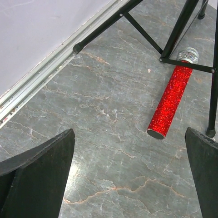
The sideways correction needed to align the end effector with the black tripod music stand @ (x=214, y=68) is 14.0 cm right.
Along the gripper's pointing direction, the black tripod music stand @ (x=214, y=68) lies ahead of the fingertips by 18.3 cm.
